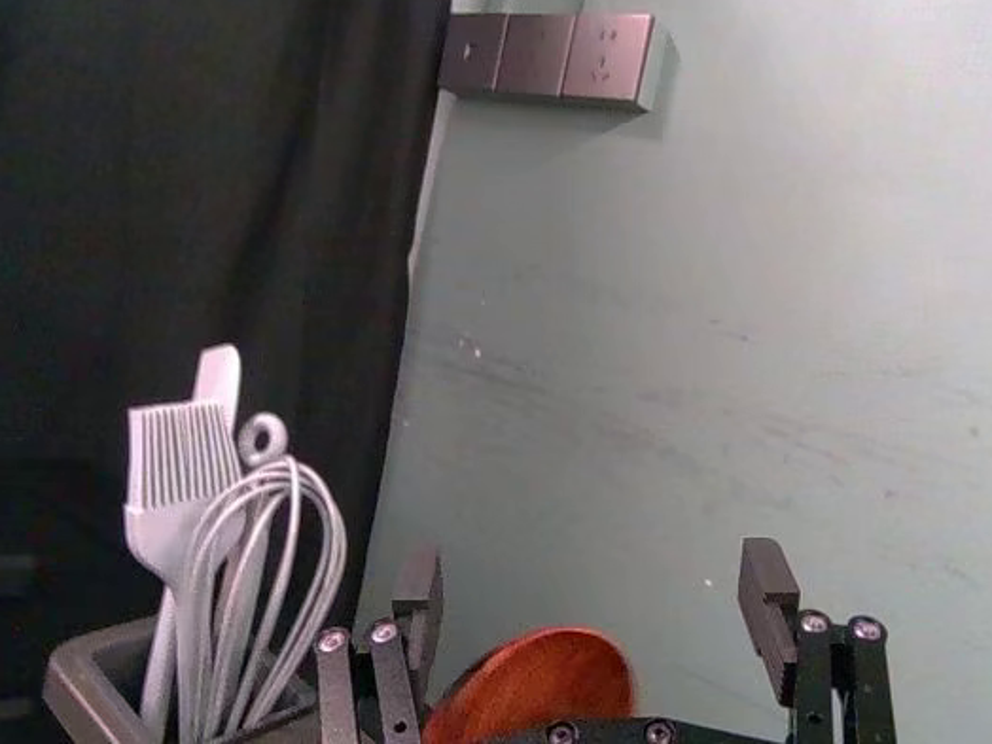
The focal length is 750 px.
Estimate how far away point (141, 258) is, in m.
0.747
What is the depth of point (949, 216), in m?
0.603
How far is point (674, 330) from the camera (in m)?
0.728
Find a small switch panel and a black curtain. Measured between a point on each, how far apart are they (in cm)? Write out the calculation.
Small switch panel: at (542, 57), depth ≈ 77.0 cm
Black curtain: at (184, 120), depth ≈ 73.6 cm
Difference across the image ≈ 36.2 cm
Depth difference = 77.0 - 73.6 = 3.4 cm
Distance = √(difference across the image² + depth difference²) = √(36.2² + 3.4²) = 36.4 cm
